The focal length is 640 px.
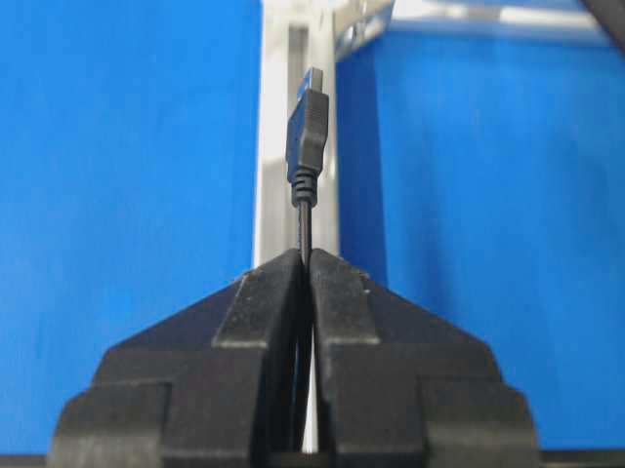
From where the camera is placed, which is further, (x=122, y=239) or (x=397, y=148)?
(x=397, y=148)

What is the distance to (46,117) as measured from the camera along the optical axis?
25.9 cm

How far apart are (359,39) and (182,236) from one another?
0.391ft

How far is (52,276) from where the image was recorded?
9.02 inches

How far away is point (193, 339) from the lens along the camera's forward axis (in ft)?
0.304

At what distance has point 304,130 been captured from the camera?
150 millimetres

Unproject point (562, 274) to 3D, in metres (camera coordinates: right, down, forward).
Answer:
(0.100, 0.013, 0.251)

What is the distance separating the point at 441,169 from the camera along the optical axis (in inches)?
10.56

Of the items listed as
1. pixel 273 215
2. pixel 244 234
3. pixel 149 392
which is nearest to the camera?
pixel 149 392

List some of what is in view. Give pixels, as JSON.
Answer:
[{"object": "wire", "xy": [304, 219]}]

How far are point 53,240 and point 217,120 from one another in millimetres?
82

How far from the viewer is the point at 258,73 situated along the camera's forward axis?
0.281m

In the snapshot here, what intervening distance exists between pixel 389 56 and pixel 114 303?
0.166m

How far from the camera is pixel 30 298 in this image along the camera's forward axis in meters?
0.225

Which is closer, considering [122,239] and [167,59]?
[122,239]

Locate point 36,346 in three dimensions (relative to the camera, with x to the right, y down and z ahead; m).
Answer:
(-0.093, 0.036, 0.217)

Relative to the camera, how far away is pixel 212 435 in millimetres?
69

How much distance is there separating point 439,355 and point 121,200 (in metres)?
0.188
